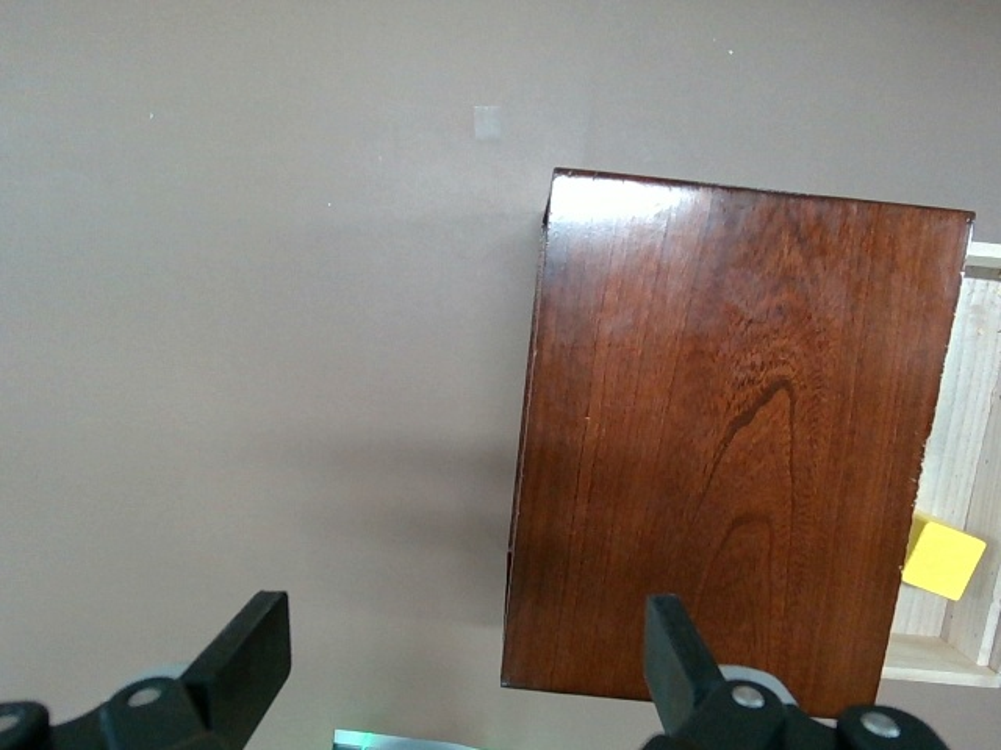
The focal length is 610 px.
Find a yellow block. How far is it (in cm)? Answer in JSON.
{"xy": [943, 553], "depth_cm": 43.3}
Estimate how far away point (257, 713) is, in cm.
13.5
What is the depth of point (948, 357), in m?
0.464
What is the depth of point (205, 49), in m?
0.551
